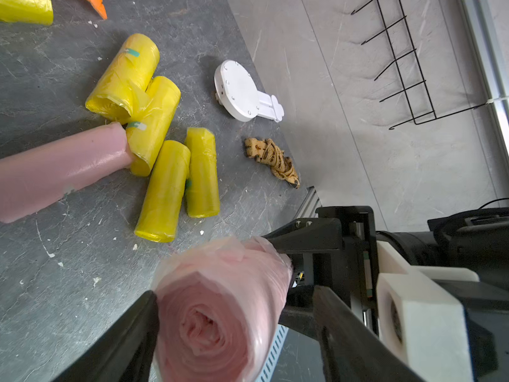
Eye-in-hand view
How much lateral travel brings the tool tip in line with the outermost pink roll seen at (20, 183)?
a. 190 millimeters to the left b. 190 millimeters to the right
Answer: a
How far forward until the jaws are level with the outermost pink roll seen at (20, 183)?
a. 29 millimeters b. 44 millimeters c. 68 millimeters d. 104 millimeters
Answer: d
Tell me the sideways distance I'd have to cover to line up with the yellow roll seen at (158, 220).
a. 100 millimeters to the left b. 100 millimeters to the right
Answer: a
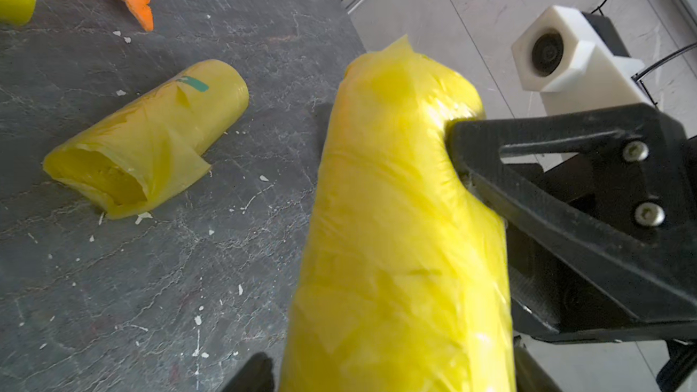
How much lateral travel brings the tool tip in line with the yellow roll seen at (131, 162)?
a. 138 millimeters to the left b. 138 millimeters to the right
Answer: a
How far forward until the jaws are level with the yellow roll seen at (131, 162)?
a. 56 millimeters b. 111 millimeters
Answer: b
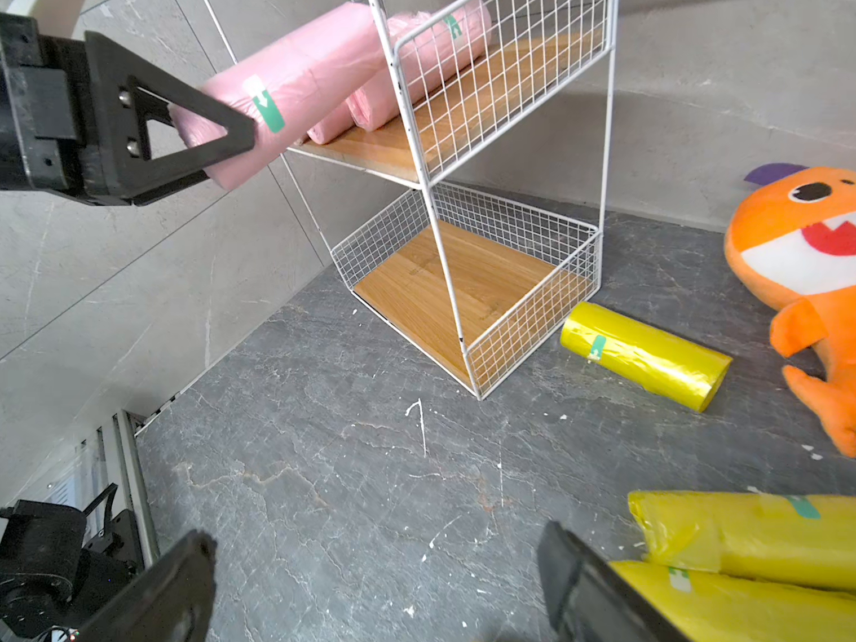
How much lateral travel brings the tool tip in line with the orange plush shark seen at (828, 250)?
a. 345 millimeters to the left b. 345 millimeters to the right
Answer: b
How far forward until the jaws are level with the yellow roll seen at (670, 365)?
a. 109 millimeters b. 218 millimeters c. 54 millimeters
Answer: b
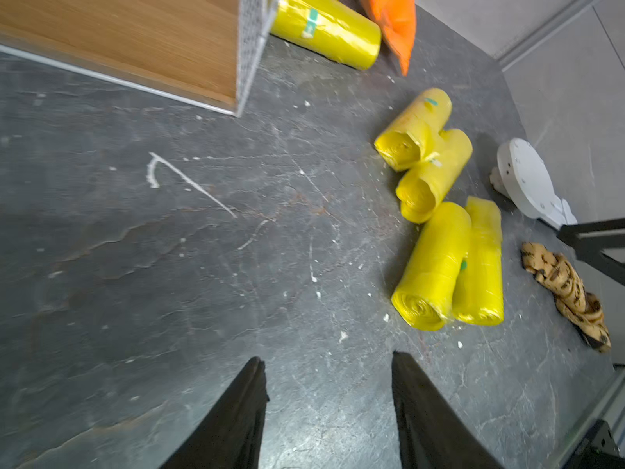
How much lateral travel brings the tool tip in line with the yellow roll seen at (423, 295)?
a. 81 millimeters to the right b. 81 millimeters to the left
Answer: a
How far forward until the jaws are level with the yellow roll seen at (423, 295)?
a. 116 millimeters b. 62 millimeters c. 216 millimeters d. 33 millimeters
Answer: a
